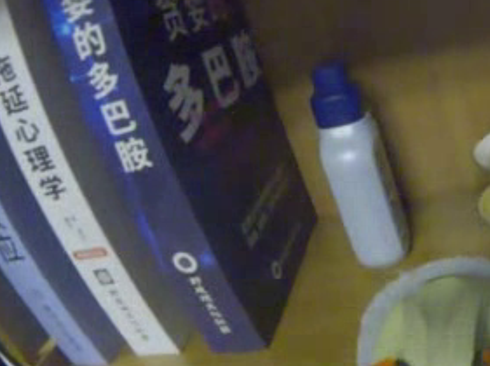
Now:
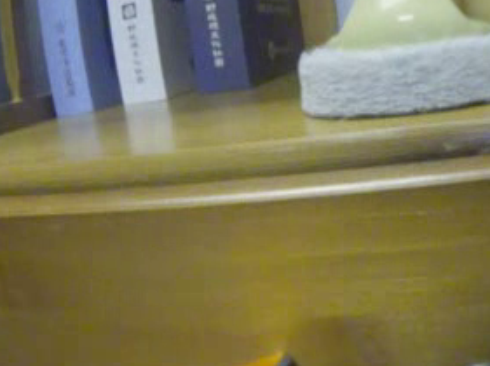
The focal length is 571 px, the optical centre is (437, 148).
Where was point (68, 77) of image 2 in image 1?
[68, 336]
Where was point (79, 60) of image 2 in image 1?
[71, 321]
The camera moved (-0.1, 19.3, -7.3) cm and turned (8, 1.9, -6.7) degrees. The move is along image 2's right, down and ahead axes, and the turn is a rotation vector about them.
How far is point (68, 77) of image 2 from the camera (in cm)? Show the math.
Match in image 1: (68, 336)
Lens distortion: too large to triangulate
Depth ≈ 31.9 cm
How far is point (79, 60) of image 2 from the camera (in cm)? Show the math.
Match in image 1: (71, 321)
Lens distortion: too large to triangulate
Depth ≈ 31.6 cm
